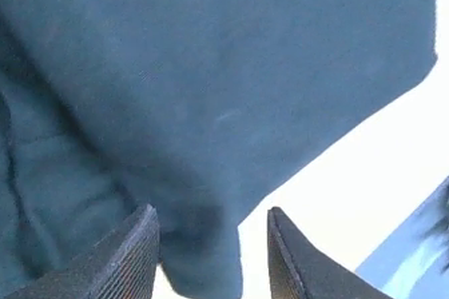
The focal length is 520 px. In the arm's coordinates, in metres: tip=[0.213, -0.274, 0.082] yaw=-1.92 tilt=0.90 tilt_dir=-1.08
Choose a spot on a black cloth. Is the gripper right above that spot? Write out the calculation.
Black cloth: at (237, 8)
Where the gripper would land: (103, 161)
Offset right in the picture ≈ 0.056 m
Offset up in the picture ≈ 0.056 m
Picture right, in the arm's axes = (cos(yaw), sin(yaw)) = (cos(-1.92), sin(-1.92)) = (-0.342, -0.940)
Picture up, in the arm's axes = (-sin(yaw), cos(yaw)) = (0.940, -0.342)
Move = offset right · picture right + offset up · picture up = 0.056 · (-0.342, -0.940) + 0.056 · (0.940, -0.342) = (0.033, -0.072) m
Target = tip + move = (0.213, -0.274) + (0.033, -0.072) = (0.246, -0.346) m
Length of the move = √(0.033² + (-0.072)²) = 0.079 m
Lined up (within 0.02 m)? 0.079 ≥ 0.02, so no
